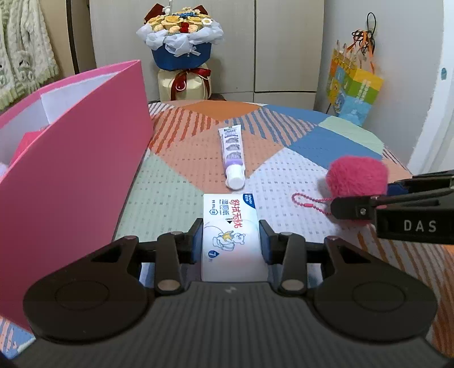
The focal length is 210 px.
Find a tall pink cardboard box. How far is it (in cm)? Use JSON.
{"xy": [74, 158], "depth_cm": 11.3}
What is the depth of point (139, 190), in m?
0.211
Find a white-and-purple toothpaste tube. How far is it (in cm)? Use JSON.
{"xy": [233, 154], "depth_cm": 22.6}
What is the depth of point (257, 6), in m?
0.689
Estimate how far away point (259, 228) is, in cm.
14.1
